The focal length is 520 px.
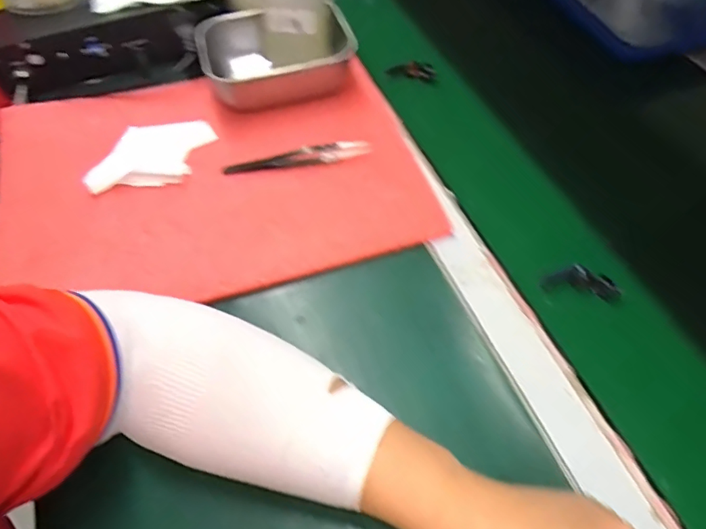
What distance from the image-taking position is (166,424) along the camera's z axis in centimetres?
27.6

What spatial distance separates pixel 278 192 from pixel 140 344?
18.4 centimetres

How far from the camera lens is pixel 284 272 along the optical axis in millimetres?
388

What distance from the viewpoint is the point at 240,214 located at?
0.417 meters

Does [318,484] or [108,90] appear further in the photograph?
[108,90]

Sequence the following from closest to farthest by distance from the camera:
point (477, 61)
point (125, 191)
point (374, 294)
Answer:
1. point (374, 294)
2. point (125, 191)
3. point (477, 61)

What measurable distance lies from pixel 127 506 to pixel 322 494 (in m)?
0.122

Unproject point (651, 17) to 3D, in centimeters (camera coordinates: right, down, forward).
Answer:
(30.3, -25.1, 54.2)

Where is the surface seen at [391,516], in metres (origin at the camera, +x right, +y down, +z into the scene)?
(0.019, 0.127, 0.263)

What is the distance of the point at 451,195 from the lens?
0.437 meters

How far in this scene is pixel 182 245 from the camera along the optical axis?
40.1cm

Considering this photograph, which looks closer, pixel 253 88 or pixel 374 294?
pixel 374 294

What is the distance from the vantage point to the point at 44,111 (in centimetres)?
46.2

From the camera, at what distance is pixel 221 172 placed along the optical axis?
0.440 m

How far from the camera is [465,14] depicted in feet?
2.551

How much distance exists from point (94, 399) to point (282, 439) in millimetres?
97

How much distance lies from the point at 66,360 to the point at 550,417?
27.3 centimetres

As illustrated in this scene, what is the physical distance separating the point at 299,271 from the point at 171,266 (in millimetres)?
99

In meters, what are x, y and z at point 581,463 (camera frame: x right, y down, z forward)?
(0.133, 0.116, 0.309)

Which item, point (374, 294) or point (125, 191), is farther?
point (125, 191)

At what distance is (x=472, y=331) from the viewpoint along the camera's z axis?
0.346 metres

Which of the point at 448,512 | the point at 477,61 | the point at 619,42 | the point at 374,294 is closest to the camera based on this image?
the point at 448,512

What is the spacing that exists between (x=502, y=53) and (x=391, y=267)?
0.534 meters
